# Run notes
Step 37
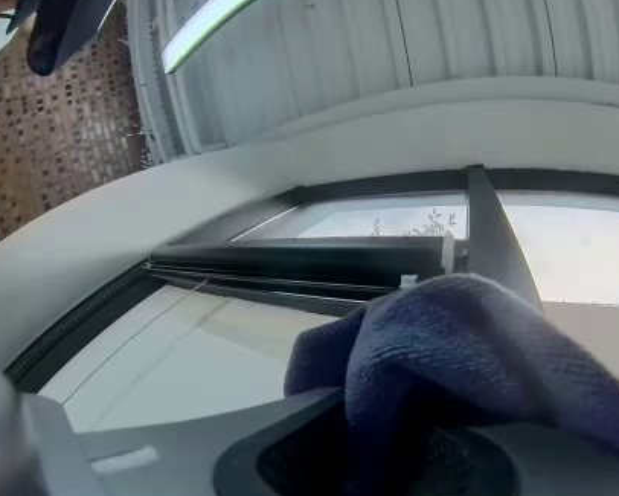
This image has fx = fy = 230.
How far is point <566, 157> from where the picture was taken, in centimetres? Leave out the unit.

53.9

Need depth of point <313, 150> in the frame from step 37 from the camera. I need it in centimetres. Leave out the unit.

124.1

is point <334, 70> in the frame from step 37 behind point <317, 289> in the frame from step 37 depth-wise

yes

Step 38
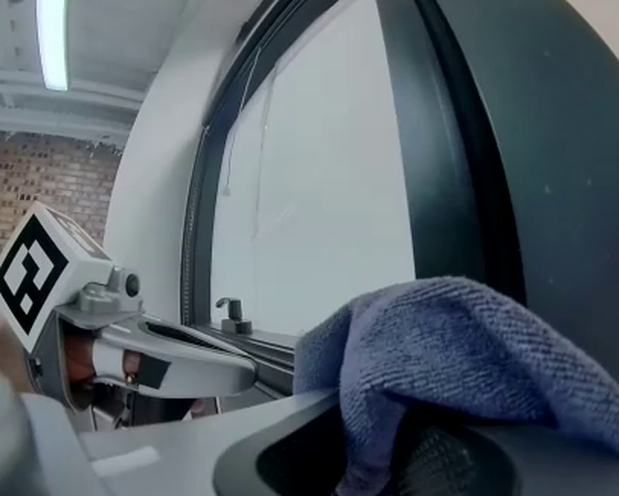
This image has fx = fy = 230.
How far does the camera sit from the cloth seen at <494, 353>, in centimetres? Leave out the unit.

5.3

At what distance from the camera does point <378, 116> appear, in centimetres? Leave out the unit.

25.3

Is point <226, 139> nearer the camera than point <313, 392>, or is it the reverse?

point <313, 392>

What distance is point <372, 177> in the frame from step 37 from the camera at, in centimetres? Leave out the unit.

111.7

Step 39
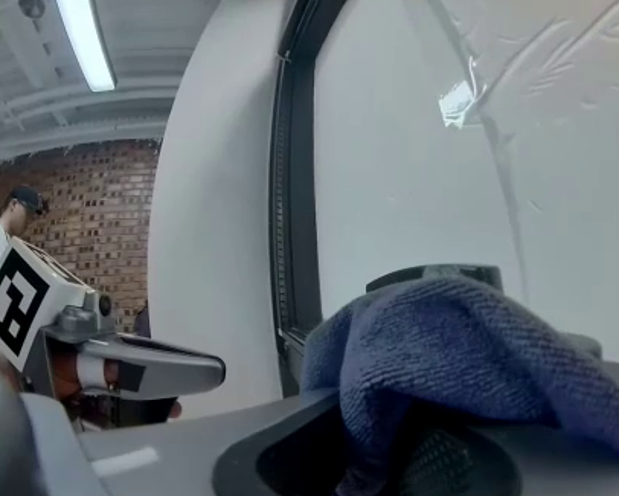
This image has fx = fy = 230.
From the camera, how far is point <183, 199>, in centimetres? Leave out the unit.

54.5

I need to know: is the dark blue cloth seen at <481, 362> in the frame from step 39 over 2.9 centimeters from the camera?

yes

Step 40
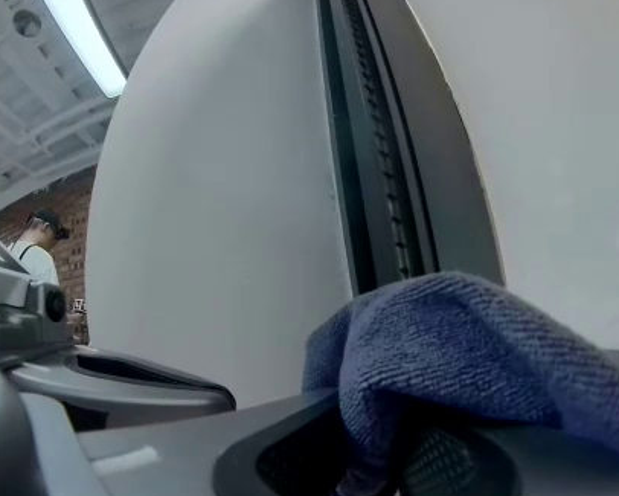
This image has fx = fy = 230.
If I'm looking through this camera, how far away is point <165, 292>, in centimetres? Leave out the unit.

22.0

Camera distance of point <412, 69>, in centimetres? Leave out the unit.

18.1

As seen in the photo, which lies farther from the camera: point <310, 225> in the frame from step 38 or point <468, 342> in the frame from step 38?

point <310, 225> in the frame from step 38

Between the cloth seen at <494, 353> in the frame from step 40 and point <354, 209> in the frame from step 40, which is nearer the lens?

cloth seen at <494, 353> in the frame from step 40

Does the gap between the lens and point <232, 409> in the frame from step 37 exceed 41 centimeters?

no

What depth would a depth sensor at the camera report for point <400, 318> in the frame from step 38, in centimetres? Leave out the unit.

7.3

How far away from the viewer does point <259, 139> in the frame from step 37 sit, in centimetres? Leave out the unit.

154.5

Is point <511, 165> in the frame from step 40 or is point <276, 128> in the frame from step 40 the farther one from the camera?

point <276, 128> in the frame from step 40

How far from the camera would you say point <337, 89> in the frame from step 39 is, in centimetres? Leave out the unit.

42.9

